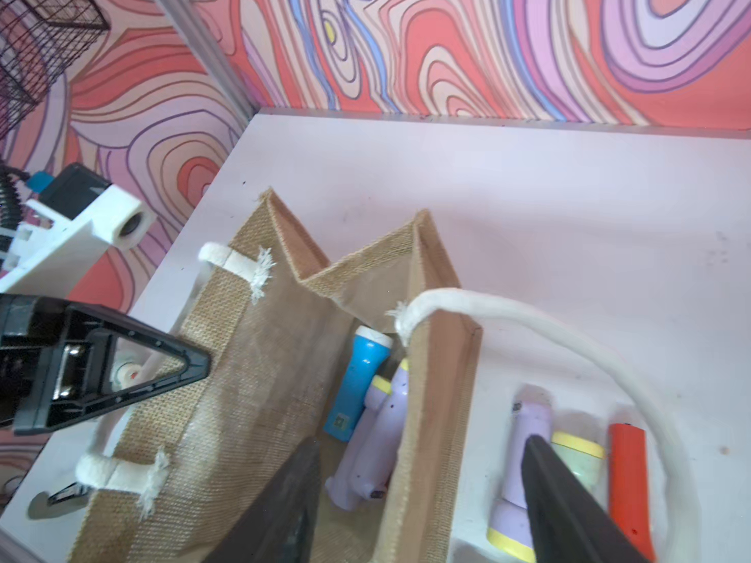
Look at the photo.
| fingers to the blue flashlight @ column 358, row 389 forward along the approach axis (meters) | 0.22 |
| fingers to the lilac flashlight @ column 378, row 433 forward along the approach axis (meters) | 0.17 |
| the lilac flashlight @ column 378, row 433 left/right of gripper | left |
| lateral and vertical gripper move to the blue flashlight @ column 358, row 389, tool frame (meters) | 0.07 left, 0.21 down |
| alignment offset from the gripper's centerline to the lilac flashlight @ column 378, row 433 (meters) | 0.04 left, 0.20 down |
